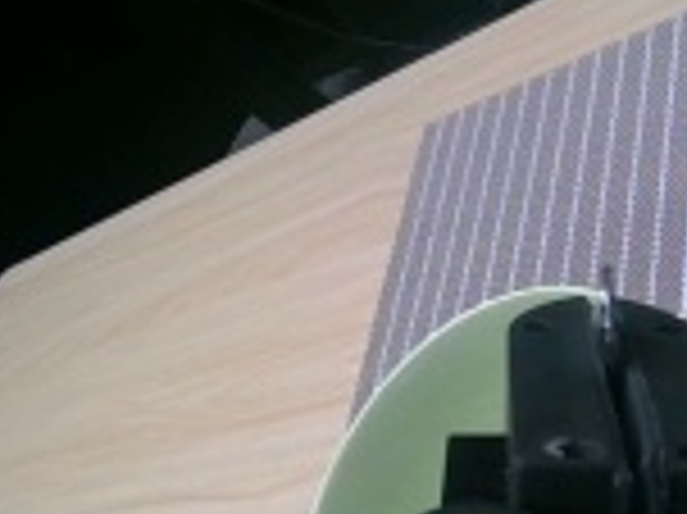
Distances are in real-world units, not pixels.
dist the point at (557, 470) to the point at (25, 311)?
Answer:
It's about 72.4 cm.
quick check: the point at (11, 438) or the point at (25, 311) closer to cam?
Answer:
I'd say the point at (11, 438).
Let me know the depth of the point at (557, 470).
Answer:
7.6 cm.
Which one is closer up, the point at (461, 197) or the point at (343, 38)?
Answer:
That would be the point at (461, 197).
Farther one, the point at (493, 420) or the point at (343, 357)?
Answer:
The point at (343, 357), by depth.
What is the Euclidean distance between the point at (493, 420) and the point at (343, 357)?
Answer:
It comes to 16.1 cm.
